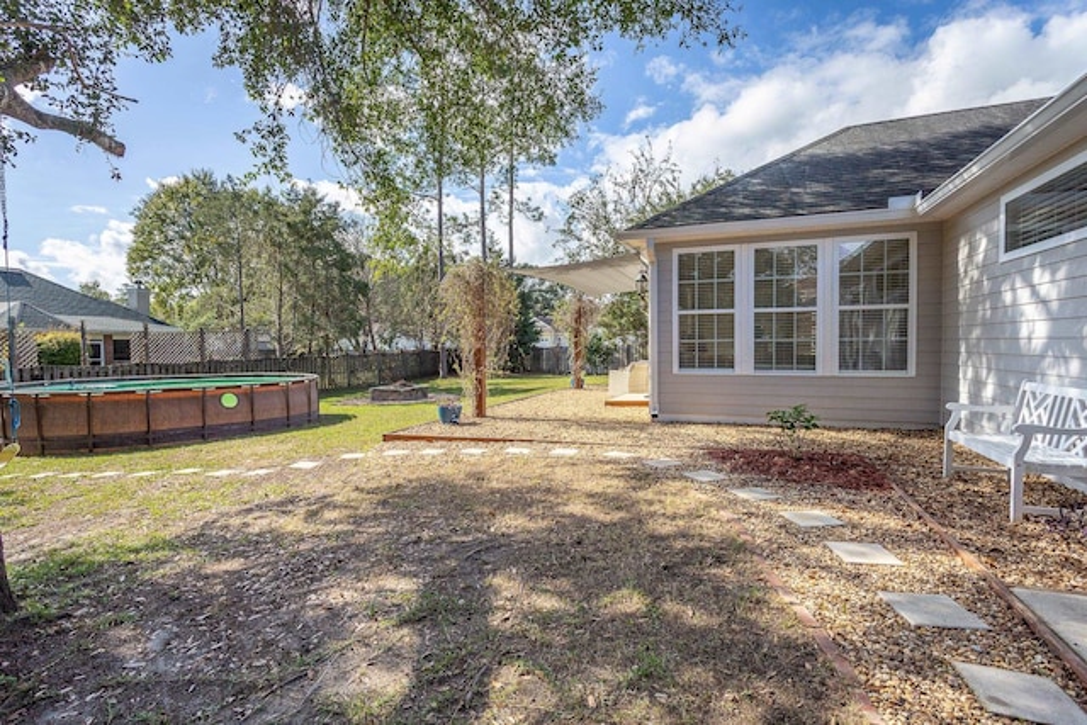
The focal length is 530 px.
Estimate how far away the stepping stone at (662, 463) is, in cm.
552.0
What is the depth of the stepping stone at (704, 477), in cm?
494.1
